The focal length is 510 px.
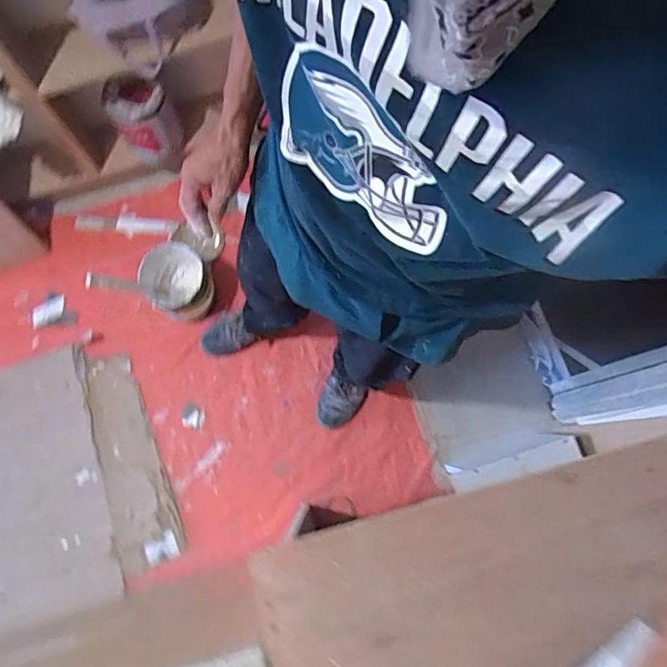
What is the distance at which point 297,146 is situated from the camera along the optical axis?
41.9 centimetres

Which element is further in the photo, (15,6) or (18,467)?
(18,467)

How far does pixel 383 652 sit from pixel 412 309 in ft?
1.080

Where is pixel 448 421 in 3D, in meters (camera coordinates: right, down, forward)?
(0.307, 0.239, 1.407)

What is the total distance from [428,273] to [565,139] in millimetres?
204

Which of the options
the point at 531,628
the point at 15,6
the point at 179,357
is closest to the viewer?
the point at 531,628

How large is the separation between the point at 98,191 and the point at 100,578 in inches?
44.86

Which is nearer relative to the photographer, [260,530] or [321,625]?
[321,625]

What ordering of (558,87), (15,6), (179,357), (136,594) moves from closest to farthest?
1. (558,87)
2. (15,6)
3. (136,594)
4. (179,357)

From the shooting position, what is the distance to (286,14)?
32.2 cm

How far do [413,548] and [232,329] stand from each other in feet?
3.292

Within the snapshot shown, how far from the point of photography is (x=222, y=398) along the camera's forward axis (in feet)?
4.713

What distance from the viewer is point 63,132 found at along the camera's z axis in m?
1.340

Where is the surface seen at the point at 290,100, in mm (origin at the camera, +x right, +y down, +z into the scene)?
(-33, -175, 392)

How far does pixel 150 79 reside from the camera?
1261 mm

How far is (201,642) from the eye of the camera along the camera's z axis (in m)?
1.130

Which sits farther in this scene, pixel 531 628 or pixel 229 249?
pixel 229 249

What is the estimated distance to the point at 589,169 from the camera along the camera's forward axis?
255mm

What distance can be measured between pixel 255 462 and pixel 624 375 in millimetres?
891

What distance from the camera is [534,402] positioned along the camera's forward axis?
1.413m

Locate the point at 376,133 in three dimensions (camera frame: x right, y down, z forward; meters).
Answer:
(0.028, -0.133, 0.352)

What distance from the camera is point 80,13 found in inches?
41.74

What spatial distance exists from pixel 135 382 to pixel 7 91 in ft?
2.559
